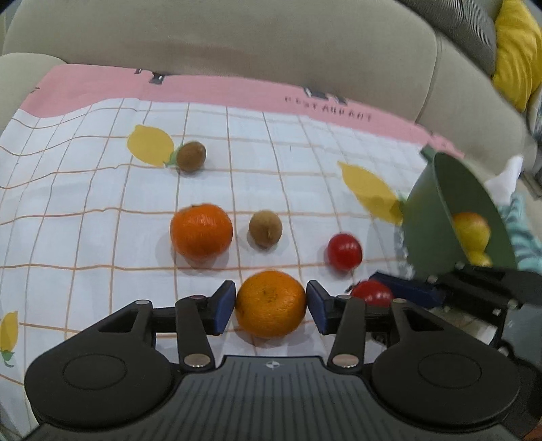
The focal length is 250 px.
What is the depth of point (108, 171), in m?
0.192
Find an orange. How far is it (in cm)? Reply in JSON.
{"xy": [271, 300], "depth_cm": 13.3}
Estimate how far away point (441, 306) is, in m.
0.128
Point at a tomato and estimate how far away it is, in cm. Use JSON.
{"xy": [345, 254], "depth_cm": 19.4}
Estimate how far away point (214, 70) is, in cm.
35.6
